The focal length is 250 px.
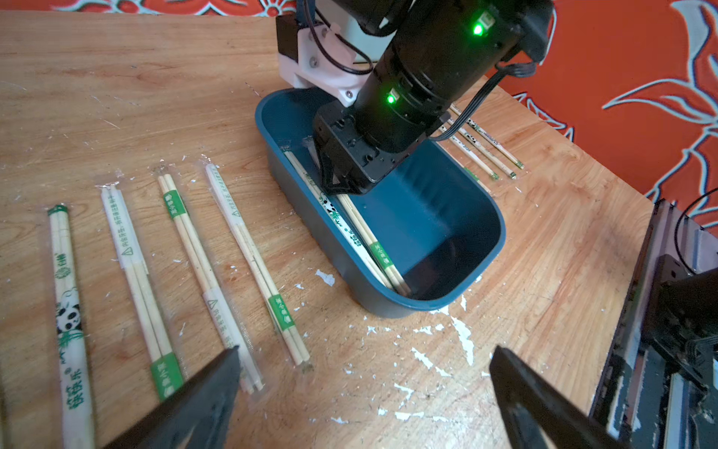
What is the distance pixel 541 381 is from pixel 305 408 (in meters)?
0.155

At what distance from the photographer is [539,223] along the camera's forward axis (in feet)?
1.174

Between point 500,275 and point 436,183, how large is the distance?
0.121 meters

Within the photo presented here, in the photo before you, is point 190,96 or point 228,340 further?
point 190,96

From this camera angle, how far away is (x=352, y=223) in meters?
0.263

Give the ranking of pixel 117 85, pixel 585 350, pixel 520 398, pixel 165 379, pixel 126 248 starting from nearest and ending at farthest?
pixel 520 398, pixel 165 379, pixel 126 248, pixel 585 350, pixel 117 85

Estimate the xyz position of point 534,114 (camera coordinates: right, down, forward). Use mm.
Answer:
(394, -221, 574)

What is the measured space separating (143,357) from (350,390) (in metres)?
0.140

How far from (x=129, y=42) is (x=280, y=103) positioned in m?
0.260

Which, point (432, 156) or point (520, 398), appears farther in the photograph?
point (432, 156)

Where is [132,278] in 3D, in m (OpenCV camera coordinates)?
(-0.169, 0.042, 0.184)

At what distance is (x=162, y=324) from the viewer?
17.5cm

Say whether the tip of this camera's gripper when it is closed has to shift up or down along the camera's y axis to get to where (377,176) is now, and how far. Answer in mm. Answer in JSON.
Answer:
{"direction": "up", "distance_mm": 81}

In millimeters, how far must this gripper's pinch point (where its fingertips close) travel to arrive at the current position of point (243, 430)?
123

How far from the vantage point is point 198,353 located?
0.568 feet

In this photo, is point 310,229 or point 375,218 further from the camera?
point 375,218

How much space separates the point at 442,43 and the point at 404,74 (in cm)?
2.7

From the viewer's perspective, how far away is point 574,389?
0.234 m

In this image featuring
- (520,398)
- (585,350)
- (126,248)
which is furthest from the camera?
(585,350)

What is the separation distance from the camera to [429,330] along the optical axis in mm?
227

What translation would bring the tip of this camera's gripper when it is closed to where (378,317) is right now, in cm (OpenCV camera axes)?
(1.4, 3.1, 12.4)

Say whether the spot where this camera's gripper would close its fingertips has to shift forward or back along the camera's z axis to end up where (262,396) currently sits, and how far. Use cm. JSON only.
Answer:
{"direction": "forward", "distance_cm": 7.4}

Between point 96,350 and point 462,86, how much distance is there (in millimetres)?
278

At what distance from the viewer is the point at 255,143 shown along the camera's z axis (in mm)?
294

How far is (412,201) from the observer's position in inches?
12.13

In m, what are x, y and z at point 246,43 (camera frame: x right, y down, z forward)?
(-0.189, -0.268, 0.411)

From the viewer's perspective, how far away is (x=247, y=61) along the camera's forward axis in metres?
0.382
